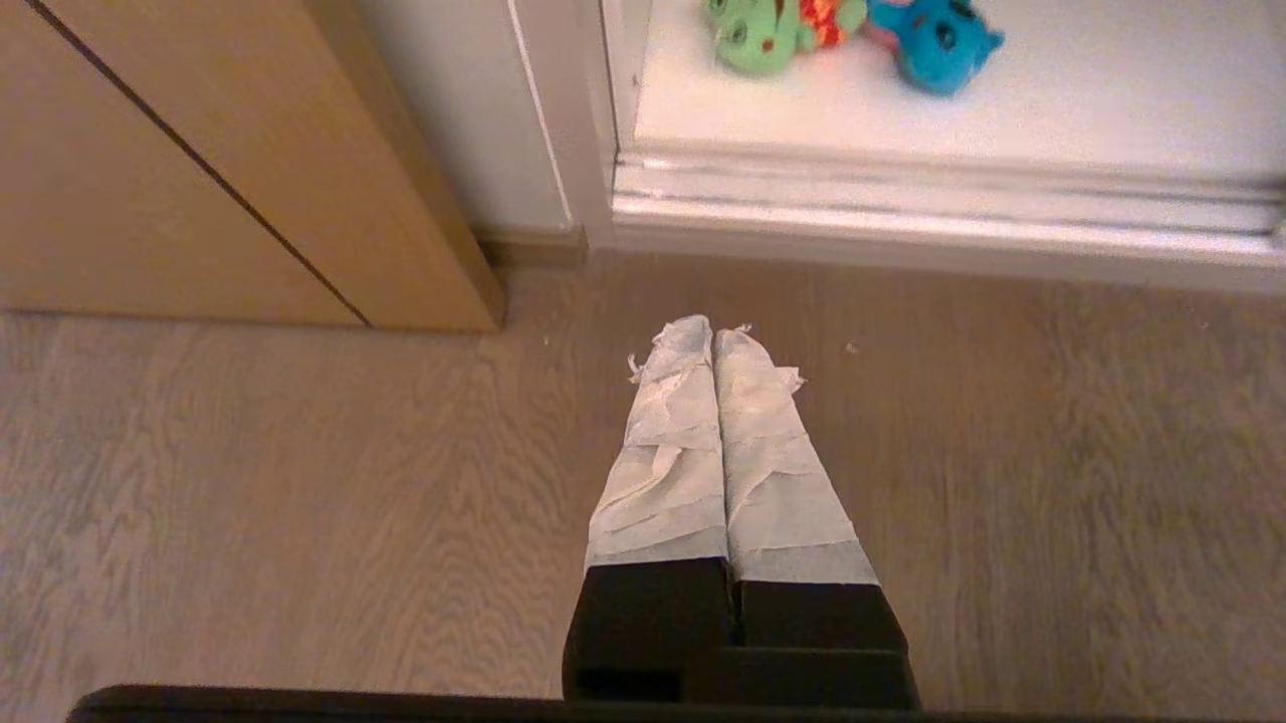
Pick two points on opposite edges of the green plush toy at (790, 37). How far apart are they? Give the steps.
True size ~ 15.3 cm
Edges: (715, 37), (847, 37)
Apparent size = 847 - 715 = 132 px
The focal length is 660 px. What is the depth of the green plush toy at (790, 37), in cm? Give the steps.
Distance = focal length * true size / apparent size = 660 * 15.3 / 132 = 76.5 cm
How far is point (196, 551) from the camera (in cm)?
68.8
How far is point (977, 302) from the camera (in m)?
0.75
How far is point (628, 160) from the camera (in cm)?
75.8
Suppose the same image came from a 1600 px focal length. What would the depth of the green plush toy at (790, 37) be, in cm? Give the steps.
Distance = focal length * true size / apparent size = 1600 * 15.3 / 132 = 185.5 cm
